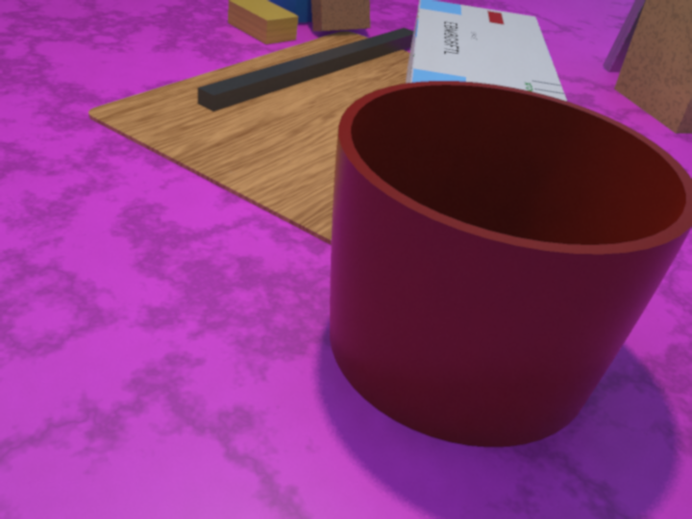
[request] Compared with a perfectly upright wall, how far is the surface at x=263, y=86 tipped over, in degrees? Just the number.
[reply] 0
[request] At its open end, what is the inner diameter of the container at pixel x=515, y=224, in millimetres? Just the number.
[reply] 122
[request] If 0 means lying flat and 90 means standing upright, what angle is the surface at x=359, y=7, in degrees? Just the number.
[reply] 71
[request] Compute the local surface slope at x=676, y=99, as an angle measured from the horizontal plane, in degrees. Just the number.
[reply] 90
